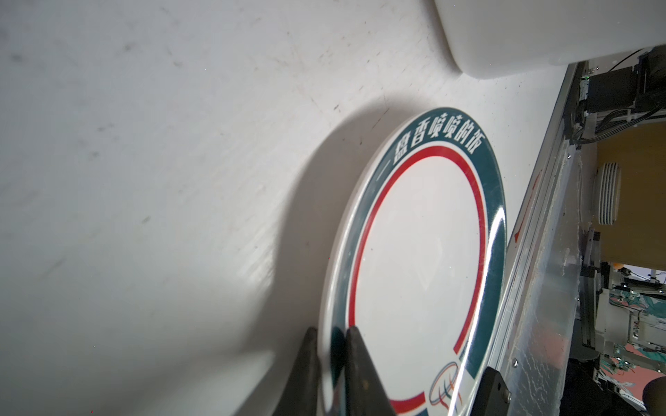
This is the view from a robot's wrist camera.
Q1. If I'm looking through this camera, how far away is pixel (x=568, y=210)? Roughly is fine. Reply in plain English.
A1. The distance from the camera to pixel (x=568, y=210) comes out to 46 cm.

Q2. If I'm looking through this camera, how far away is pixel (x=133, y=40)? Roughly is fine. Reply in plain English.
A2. The distance from the camera to pixel (x=133, y=40) comes out to 5 cm.

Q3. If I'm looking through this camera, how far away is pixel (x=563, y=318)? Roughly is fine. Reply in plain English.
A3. The distance from the camera to pixel (x=563, y=318) comes out to 51 cm.

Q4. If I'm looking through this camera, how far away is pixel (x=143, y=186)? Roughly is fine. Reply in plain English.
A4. The distance from the camera to pixel (x=143, y=186) comes out to 6 cm.

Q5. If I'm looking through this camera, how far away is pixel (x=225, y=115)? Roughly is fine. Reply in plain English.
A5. The distance from the camera to pixel (x=225, y=115) comes out to 7 cm.

